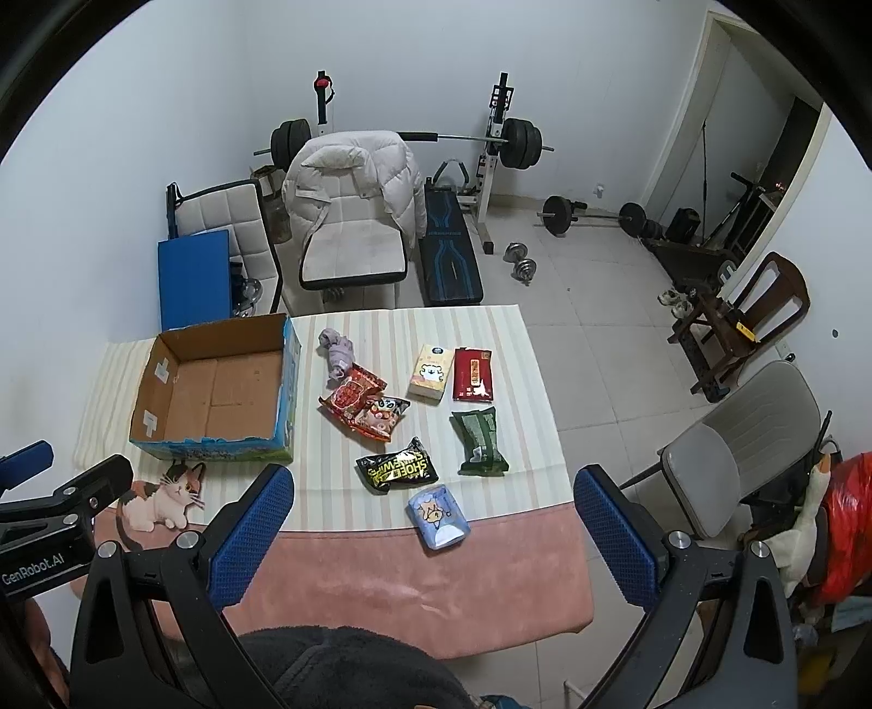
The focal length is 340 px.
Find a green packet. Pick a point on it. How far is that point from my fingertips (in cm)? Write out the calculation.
Where the fingertips would meet: pixel (437, 461), depth ≈ 12.9 cm
Green packet: pixel (477, 427), depth ≈ 55.6 cm
Ahead = object depth − fingertip depth = 55.6 − 12.9 = 42.7 cm
Right of the fingertips ≈ 7.0 cm
Down from the fingertips ≈ 6.2 cm
Total distance = √(ahead² + right² + down²) = √(42.7² + 7.0² + 6.2²) = 43.7 cm
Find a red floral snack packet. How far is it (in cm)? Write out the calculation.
Position in the image: (349, 397)
Edges: (332, 413), (371, 372)
Size in the image = √((371 − 332)² + (413 − 372)²) = 57 px
Physical size ≈ 10.4 cm
Depth = focal length × physical size / size in the image = 340 × 10.4 / 57 = 62.0 cm
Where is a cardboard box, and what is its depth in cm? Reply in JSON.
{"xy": [219, 385], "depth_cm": 58.6}
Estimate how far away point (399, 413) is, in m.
0.567
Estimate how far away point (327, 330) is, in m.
0.623
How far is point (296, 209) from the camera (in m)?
1.230
